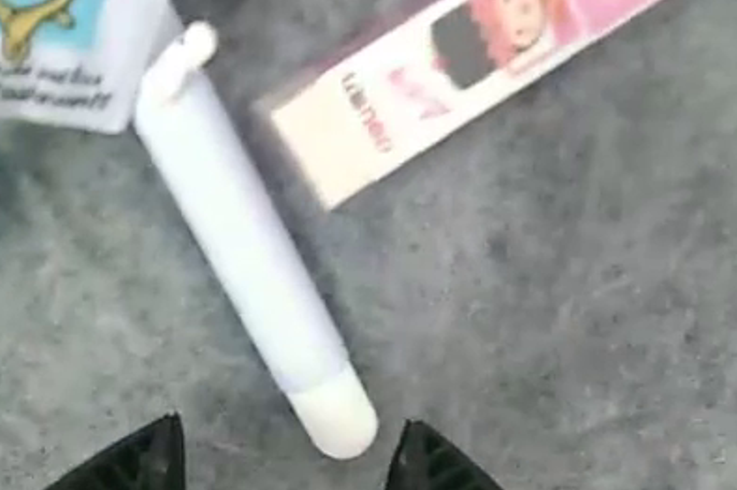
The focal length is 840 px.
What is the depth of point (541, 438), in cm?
15.1
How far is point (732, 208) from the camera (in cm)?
14.5
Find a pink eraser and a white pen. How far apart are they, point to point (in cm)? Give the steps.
Pink eraser: at (485, 32), depth ≈ 11.2 cm
White pen: at (251, 242), depth ≈ 12.4 cm
Difference across the image ≈ 4.1 cm
Depth difference = 12.4 - 11.2 = 1.2 cm
Straight-line distance = sqrt(difference across the image^2 + depth difference^2) = sqrt(4.1^2 + 1.2^2) = 4.3 cm
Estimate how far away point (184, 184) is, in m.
0.122
